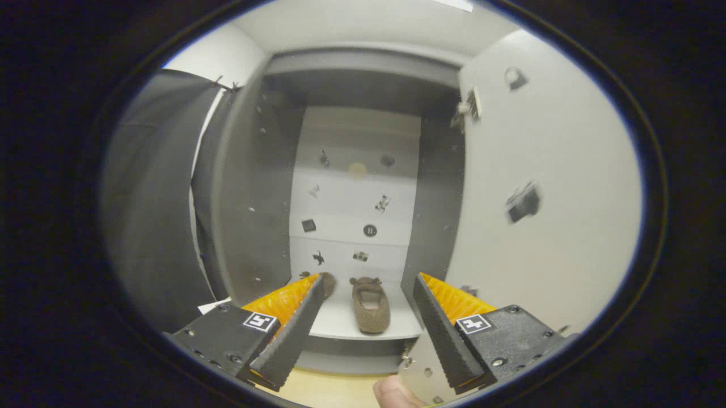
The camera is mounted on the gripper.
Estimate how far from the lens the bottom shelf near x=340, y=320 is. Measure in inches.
12.5 in.
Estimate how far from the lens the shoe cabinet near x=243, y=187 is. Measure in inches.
10.0 in.
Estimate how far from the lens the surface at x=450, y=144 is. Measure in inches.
11.6 in.
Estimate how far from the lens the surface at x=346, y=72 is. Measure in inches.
10.2 in.
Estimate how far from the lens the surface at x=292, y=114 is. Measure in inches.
15.5 in.
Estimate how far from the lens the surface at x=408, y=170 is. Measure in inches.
19.6 in.
